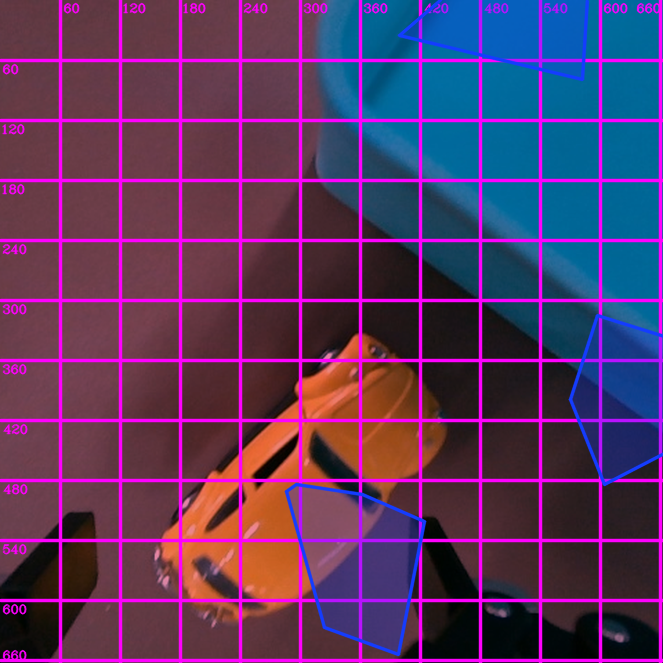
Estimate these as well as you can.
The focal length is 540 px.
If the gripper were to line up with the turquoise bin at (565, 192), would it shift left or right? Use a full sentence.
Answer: With the gripper as reference, the turquoise bin at (565, 192) sits to the right.
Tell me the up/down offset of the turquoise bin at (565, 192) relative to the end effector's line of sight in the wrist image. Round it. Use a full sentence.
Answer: Relative to where the jaws point in the wrist view, the turquoise bin at (565, 192) is 11 centimetres up.
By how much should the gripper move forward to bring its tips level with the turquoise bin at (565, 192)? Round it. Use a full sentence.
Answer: The remaining forward travel before the fingers are even with the turquoise bin at (565, 192) is 3 centimetres.
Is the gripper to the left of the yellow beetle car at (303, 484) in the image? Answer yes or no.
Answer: yes
